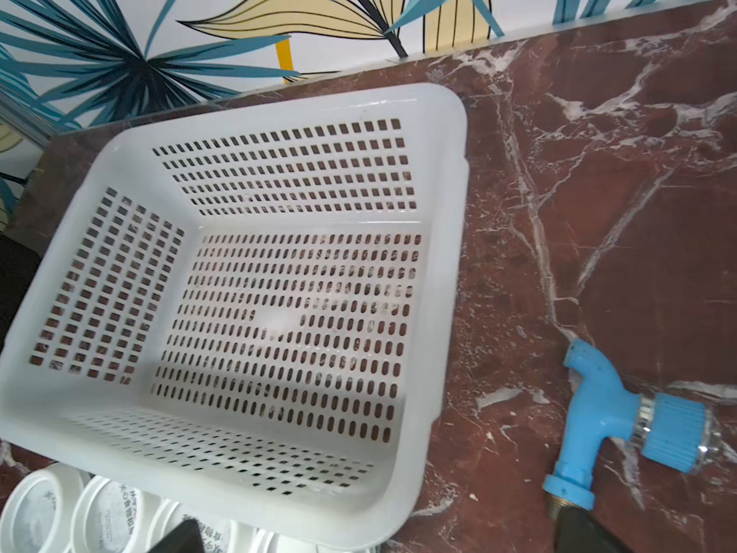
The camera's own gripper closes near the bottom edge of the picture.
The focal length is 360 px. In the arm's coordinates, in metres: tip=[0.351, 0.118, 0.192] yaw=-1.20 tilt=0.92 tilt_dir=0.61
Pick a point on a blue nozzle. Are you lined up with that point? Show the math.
Blue nozzle: pixel (595, 409)
Spot straight below the gripper: (457, 505)
Gap right in the picture: about 0.090 m
Gap up in the picture: about 0.053 m
Picture right, in the arm's axes = (cos(yaw), sin(yaw)) = (cos(-1.20), sin(-1.20)) = (0.362, -0.932)
Picture up, in the arm's axes = (-sin(yaw), cos(yaw)) = (0.932, 0.362)
Move = gap right * picture right + gap up * picture up = 0.090 * (0.362, -0.932) + 0.053 * (0.932, 0.362) = (0.082, -0.065) m
New position = tip + move = (0.351, 0.118) + (0.082, -0.065) = (0.433, 0.053) m
Length of the move = sqrt(0.082^2 + (-0.065)^2) = 0.105 m
Lined up (within 0.02 m)? 0.105 >= 0.02, so no
